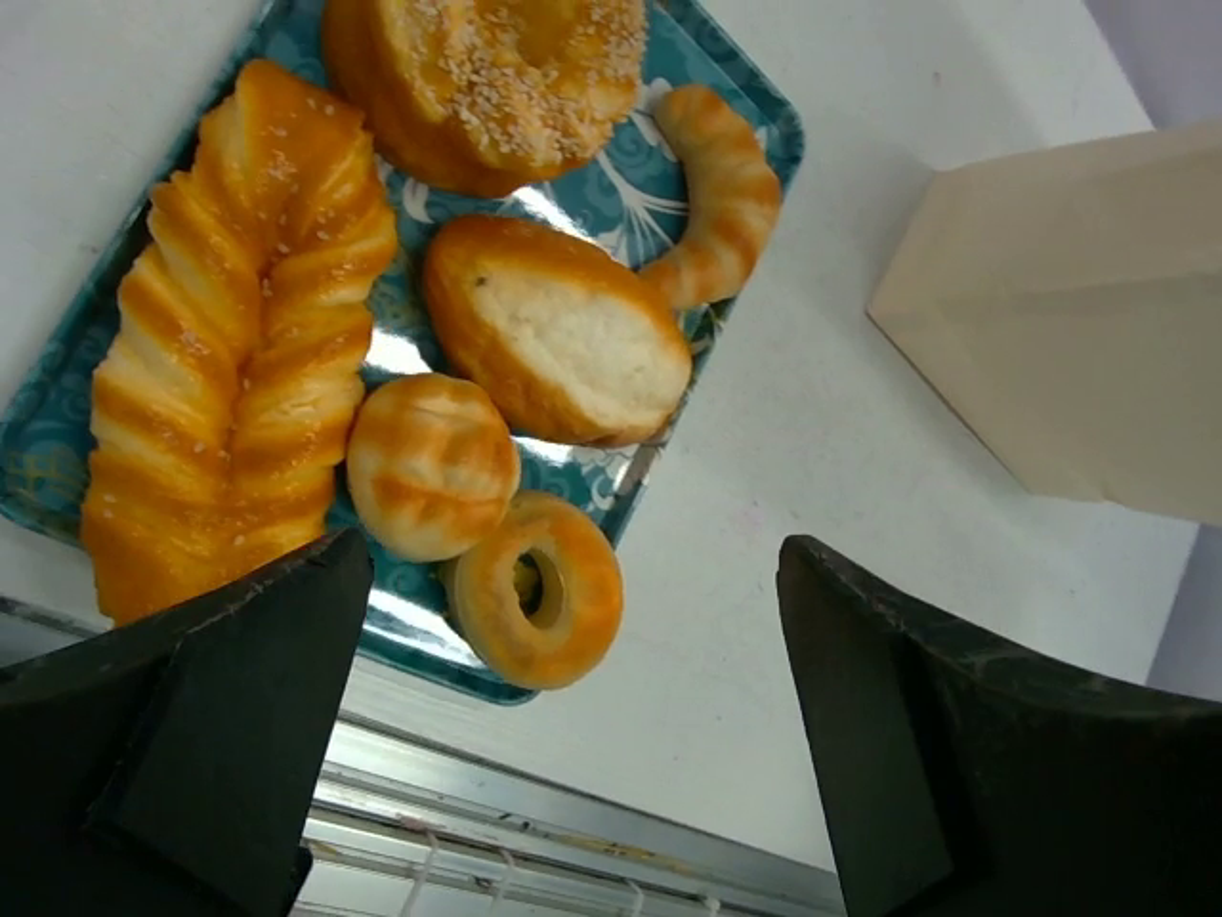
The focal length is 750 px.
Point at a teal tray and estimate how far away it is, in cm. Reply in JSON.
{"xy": [621, 201], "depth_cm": 40.2}
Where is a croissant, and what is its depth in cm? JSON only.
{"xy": [226, 383], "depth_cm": 28.8}
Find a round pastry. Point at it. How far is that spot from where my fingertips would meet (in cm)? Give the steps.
Where the fingertips would meet: at (569, 550), depth ≈ 14.9 cm
Round pastry: at (434, 469), depth ≈ 30.7 cm
Forward = object depth - fingertip depth = 30.7 - 14.9 = 15.8 cm
Right of the fingertips ≈ -6.1 cm
Down from the fingertips ≈ -1.5 cm
Total distance = sqrt(forward^2 + right^2 + down^2) = sqrt(15.8^2 + (-6.1)^2 + (-1.5)^2) = 17.0 cm
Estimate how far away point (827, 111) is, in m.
0.474
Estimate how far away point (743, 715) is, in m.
0.491
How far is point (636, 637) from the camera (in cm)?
44.2
